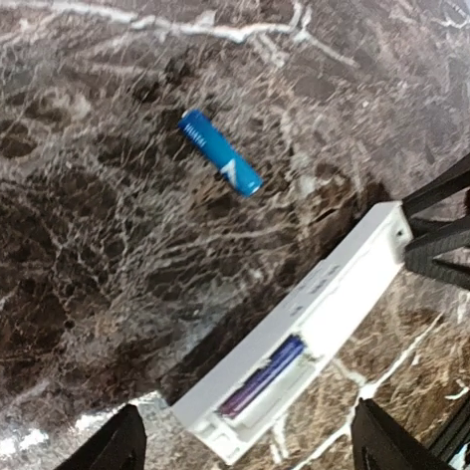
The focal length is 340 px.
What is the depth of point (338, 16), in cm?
18.6
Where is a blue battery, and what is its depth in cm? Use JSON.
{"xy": [195, 124], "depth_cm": 12.8}
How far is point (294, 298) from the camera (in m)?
0.15
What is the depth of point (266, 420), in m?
0.13
